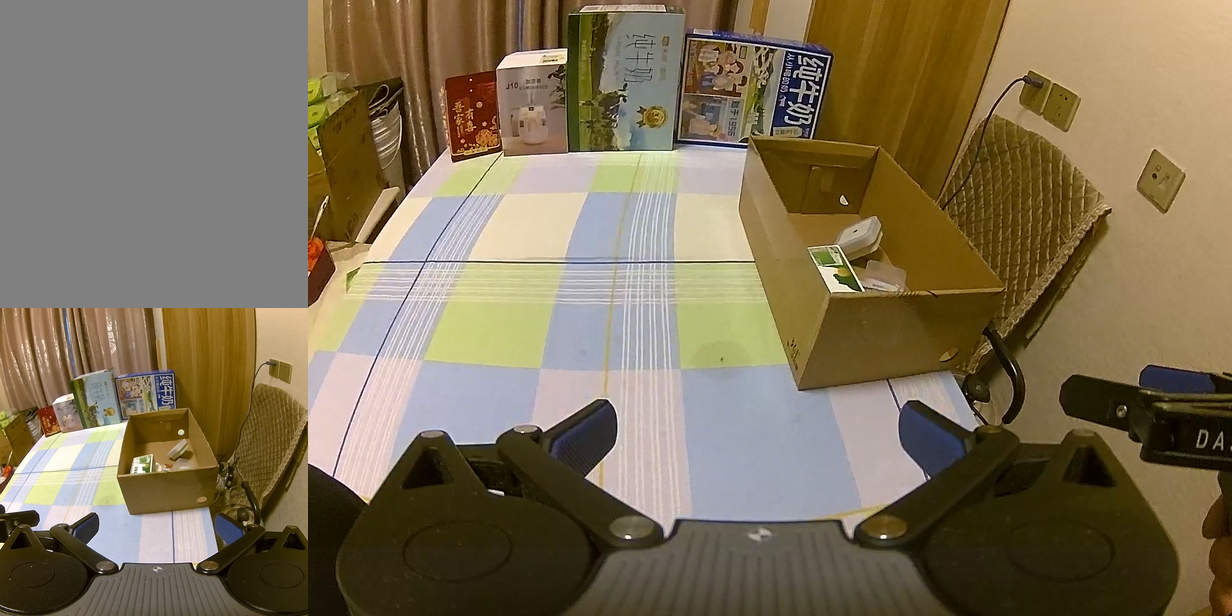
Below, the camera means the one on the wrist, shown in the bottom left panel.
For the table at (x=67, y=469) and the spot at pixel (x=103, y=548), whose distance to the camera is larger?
the table at (x=67, y=469)
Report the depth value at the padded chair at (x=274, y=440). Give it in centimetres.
64.7 centimetres
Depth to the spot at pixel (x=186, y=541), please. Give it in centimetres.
35.3 centimetres
